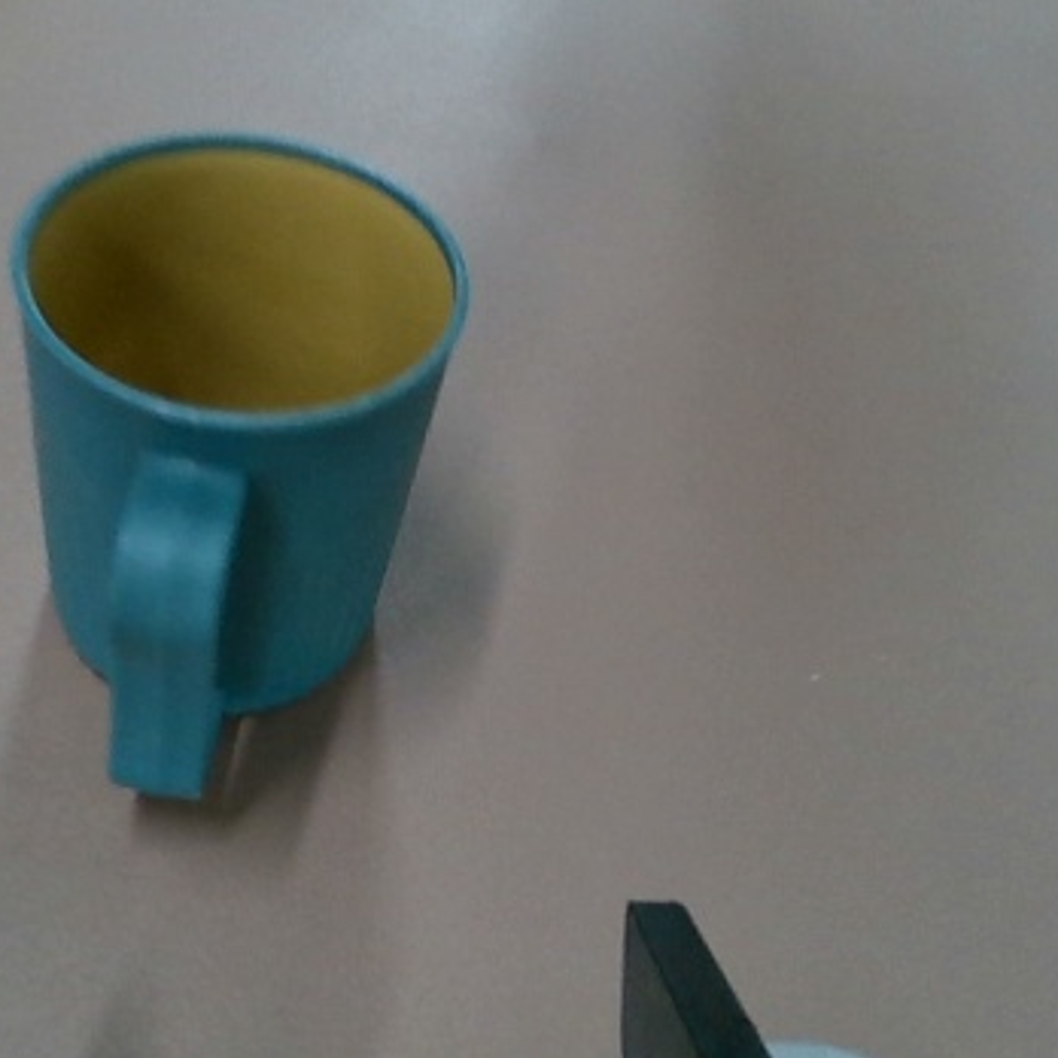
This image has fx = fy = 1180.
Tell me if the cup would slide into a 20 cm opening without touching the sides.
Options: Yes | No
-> Yes
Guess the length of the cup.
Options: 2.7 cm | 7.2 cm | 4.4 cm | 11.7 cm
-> 11.7 cm
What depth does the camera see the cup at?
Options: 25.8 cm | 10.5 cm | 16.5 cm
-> 25.8 cm
